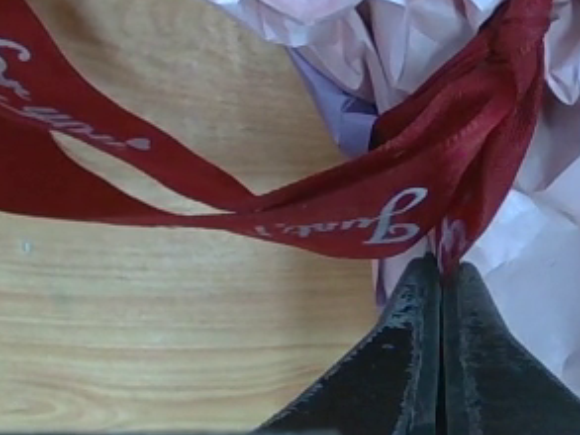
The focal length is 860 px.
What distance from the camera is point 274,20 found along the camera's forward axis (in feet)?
0.42

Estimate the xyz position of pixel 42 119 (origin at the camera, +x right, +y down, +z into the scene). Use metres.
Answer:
(-0.045, -0.019, 0.171)

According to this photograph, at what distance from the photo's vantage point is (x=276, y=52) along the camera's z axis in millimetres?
187

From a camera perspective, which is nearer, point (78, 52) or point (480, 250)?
point (480, 250)

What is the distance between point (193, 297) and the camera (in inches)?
7.85

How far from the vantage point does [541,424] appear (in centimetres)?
7.8

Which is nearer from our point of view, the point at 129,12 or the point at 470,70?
the point at 470,70

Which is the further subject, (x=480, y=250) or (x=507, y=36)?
(x=480, y=250)

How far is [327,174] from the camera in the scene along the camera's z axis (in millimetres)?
139

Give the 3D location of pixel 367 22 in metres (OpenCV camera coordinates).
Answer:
(0.012, -0.030, 0.132)

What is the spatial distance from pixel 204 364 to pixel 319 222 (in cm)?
7.3

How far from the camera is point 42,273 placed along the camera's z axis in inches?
7.87

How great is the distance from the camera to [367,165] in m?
0.14

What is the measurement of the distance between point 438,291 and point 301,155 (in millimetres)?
74

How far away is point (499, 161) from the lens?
128mm

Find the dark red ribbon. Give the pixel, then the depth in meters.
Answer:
(462, 137), 0.125 meters

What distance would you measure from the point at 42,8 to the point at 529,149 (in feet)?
0.36
